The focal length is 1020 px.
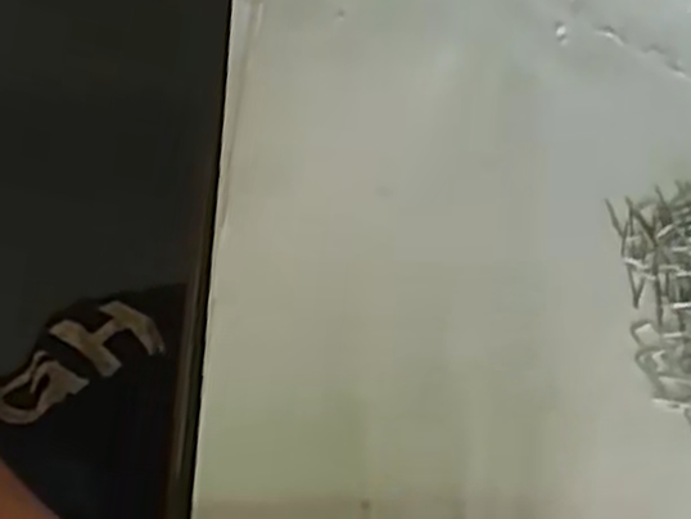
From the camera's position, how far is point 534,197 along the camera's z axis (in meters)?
0.338

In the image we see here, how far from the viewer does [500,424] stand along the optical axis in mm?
307

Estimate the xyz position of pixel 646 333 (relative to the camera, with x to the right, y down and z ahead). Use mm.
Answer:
(94, 23, 318)

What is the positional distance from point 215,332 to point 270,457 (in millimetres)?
42

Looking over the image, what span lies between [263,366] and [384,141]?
8.6 centimetres

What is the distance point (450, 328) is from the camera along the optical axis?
12.74 inches

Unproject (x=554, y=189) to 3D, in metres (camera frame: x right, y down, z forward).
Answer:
(0.070, -0.023, 0.339)

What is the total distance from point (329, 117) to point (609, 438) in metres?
0.138

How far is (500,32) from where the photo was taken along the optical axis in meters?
0.362

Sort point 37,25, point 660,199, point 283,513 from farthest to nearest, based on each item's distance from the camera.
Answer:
point 37,25 > point 660,199 > point 283,513

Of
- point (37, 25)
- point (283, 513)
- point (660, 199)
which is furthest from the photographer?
point (37, 25)

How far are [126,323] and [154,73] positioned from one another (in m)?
0.692

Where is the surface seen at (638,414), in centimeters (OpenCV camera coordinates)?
(8.8, 4.6, 30.8)

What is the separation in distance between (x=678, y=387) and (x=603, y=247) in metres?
0.050

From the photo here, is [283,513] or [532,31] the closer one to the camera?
[283,513]

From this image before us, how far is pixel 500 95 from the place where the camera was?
1.164ft

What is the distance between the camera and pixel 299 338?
0.319 metres

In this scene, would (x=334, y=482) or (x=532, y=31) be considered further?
(x=532, y=31)

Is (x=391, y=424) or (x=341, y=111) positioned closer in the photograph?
(x=391, y=424)

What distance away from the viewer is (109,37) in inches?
48.07

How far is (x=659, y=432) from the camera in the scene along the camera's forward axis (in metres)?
0.306

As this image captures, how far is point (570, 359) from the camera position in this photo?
0.317 meters

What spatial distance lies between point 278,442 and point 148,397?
210 mm
